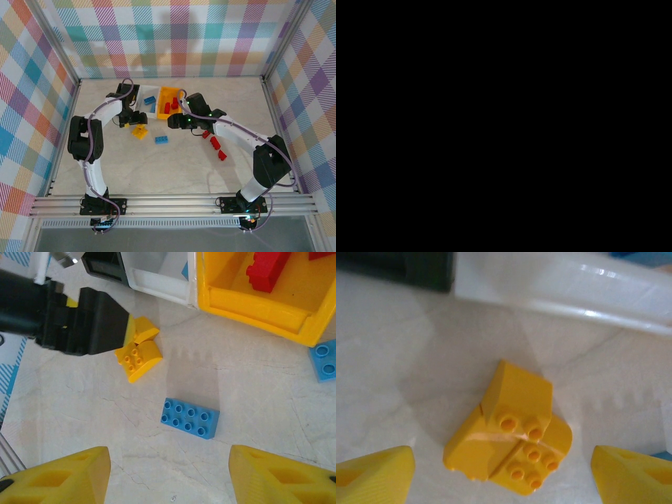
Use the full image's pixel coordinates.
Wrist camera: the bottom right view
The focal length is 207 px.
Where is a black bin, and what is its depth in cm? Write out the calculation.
Location: (393, 267)
Edges: (351, 272), (454, 272)
Apparent span = 454 − 351 = 103 px
Physical span ≈ 3.6 cm
Depth = focal length × physical span ÷ apparent span = 207 × 3.6 ÷ 103 = 7.2 cm
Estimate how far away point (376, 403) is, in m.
0.118
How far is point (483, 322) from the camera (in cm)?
11.5
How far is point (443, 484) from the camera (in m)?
0.144
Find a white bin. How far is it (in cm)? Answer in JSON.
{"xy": [561, 289], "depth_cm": 7.8}
